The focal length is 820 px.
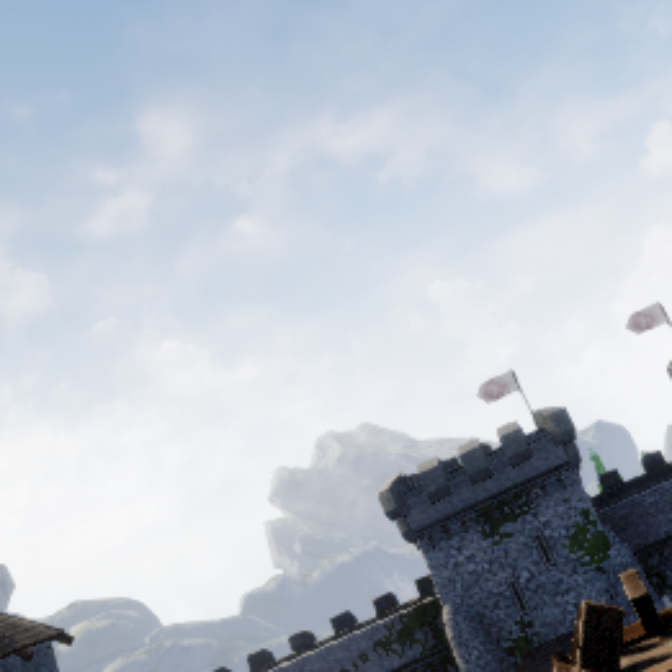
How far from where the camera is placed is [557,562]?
47.4 meters

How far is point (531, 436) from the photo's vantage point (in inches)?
1893

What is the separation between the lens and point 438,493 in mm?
48438

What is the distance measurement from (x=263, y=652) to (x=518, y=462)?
72.4ft

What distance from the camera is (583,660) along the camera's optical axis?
6443 millimetres

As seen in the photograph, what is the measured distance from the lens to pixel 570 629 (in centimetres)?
4679

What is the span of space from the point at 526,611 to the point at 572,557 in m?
3.83

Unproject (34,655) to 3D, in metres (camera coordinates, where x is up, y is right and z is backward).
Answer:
(-9.89, -9.57, -29.16)

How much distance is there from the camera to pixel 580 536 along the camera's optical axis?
1859 inches

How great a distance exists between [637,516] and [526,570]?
7513mm

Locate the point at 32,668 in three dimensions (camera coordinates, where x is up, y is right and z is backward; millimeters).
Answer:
(-10173, -9540, -28885)

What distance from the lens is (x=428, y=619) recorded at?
5117 centimetres

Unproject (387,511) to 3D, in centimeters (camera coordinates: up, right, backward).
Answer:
(-954, 316, -4955)

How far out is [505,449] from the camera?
157ft

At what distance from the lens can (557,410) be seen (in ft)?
157
